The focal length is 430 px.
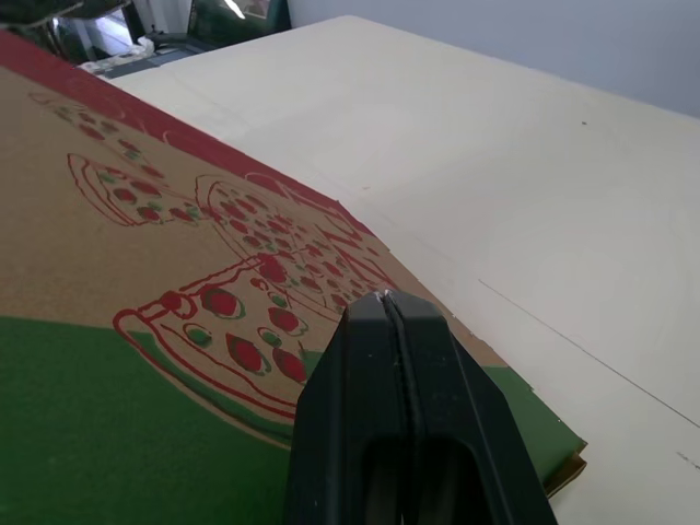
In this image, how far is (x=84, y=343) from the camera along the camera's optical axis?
0.076 m

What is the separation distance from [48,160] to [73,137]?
24mm

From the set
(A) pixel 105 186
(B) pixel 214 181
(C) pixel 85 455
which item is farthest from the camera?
(B) pixel 214 181

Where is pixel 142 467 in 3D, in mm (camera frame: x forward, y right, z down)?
(66, -32, 32)

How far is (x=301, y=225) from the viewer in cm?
20.0

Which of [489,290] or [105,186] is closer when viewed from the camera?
[105,186]

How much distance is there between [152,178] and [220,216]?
0.025m

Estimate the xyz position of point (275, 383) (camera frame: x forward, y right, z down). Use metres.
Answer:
(0.093, -0.016, 0.026)

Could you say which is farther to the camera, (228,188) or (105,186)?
(228,188)

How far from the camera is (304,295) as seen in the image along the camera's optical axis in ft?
0.446

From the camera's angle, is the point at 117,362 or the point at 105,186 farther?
the point at 105,186

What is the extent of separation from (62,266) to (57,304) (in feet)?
0.038

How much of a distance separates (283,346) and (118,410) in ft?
0.135

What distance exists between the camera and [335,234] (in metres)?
0.239

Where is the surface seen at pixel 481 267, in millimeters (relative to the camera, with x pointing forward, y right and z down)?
(319, 97, 3)

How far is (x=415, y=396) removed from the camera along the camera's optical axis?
0.062 meters

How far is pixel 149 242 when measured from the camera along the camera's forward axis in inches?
4.34

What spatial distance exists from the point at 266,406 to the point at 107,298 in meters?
0.039

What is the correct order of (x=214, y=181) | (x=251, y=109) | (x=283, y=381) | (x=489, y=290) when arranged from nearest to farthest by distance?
(x=283, y=381) → (x=214, y=181) → (x=489, y=290) → (x=251, y=109)

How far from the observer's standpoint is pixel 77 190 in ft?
0.364

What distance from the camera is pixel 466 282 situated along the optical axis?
1.014 ft

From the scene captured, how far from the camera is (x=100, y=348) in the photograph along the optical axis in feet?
0.251
